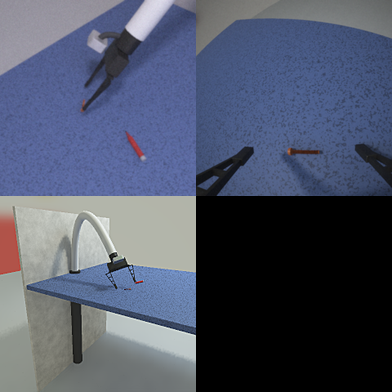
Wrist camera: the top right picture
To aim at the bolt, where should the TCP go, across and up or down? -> Left by 3 mm; down by 10 mm.
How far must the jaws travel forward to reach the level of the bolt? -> Around 21 mm.
